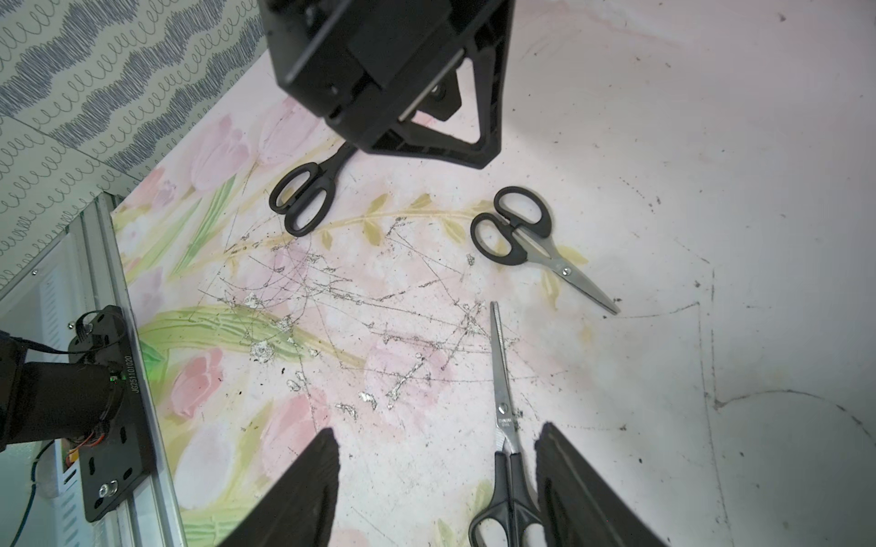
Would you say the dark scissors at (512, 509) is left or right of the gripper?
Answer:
Right
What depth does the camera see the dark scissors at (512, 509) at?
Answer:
About 184 mm
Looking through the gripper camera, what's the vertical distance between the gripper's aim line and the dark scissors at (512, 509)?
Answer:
Down: 116 mm
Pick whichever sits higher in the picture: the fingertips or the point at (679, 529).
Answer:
The fingertips
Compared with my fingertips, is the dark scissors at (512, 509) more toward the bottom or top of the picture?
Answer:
Bottom
